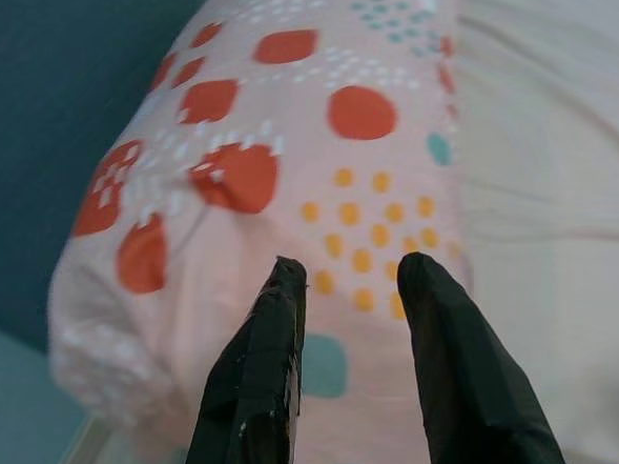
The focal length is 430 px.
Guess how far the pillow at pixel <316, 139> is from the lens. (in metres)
0.309 m.
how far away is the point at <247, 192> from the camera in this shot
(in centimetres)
28.7 cm.
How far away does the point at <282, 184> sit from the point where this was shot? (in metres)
0.289 m.
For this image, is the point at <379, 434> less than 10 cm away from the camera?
No.
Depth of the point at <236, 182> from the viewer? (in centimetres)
29.1 cm.
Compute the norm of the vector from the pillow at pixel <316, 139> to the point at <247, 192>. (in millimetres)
65 mm.
